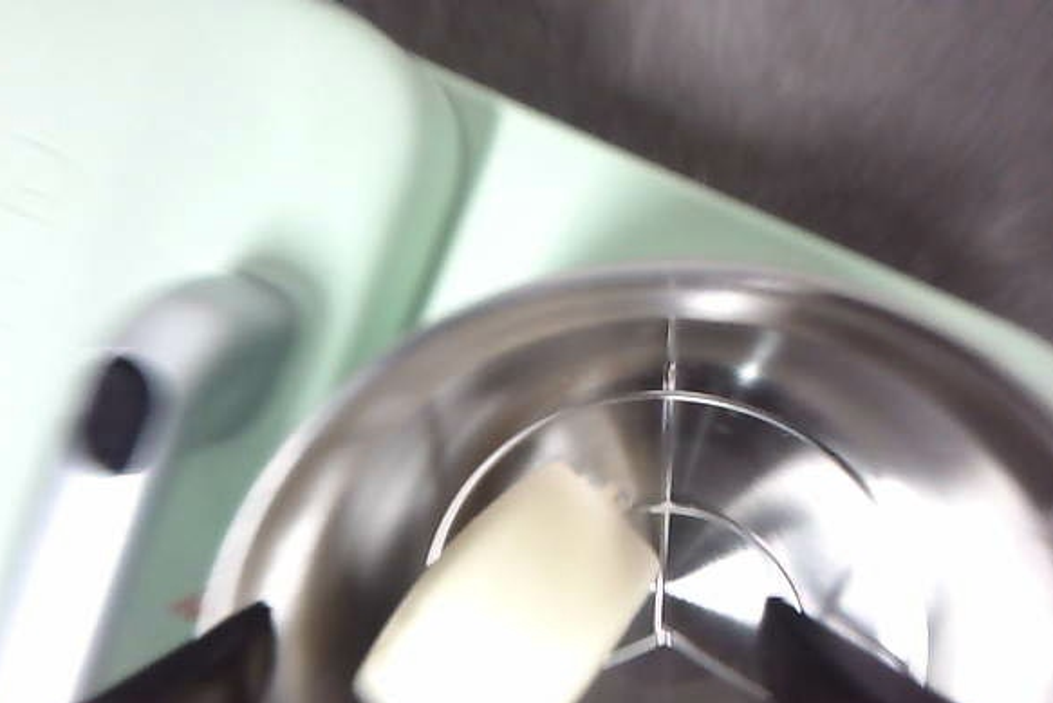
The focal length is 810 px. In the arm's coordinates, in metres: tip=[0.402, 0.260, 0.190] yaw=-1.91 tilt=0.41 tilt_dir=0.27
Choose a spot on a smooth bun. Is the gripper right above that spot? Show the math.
Smooth bun: pixel (484, 660)
Where the gripper would land: (551, 592)
Error right in the image ≈ -0.012 m
Error up in the image ≈ -0.013 m
Image right, in the arm's axes = (cos(yaw), sin(yaw)) = (cos(-1.91), sin(-1.91)) = (-0.333, -0.943)
Image up, in the arm's axes = (-sin(yaw), cos(yaw)) = (0.943, -0.333)
Move = error right * image right + error up * image up = -0.012 * (-0.333, -0.943) + (-0.013) * (0.943, -0.333) = (-0.008, 0.016) m
Target = tip + move = (0.402, 0.260) + (-0.008, 0.016) = (0.394, 0.276) m
Distance to move = sqrt((-0.008)^2 + 0.016^2) = 0.018 m
Lined up (within 0.02 m)? 0.018 < 0.02, so yes
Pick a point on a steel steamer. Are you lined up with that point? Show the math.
Steel steamer: pixel (773, 506)
Where the gripper would land: (551, 592)
Error right in the image ≈ 0.039 m
Error up in the image ≈ 0.014 m
Image right, in the arm's axes = (cos(yaw), sin(yaw)) = (cos(-1.91), sin(-1.91)) = (-0.333, -0.943)
Image up, in the arm's axes = (-sin(yaw), cos(yaw)) = (0.943, -0.333)
Move = error right * image right + error up * image up = 0.039 * (-0.333, -0.943) + 0.014 * (0.943, -0.333) = (0.000, -0.041) m
Target = tip + move = (0.402, 0.260) + (0.000, -0.041) = (0.402, 0.219) m
Distance to move = sqrt(0.000^2 + (-0.041)^2) = 0.041 m
Lined up (within 0.02 m)? 0.041 >= 0.02, so no
